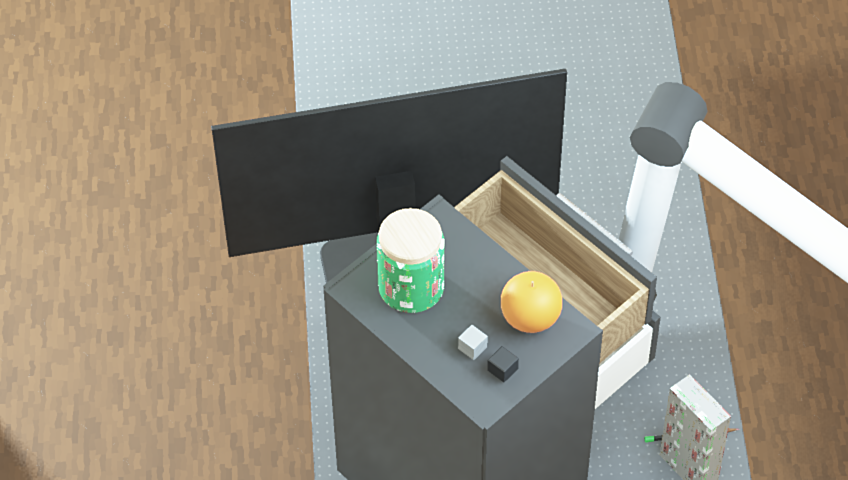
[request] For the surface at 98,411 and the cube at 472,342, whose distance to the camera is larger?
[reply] The surface at 98,411.
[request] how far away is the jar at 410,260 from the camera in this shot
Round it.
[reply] 2.9 metres.
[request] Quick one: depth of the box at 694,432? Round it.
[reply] 3.3 metres.
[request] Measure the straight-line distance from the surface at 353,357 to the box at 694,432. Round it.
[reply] 0.5 metres.
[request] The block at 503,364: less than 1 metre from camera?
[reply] No.
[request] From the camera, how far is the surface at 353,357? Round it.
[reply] 3.1 metres.
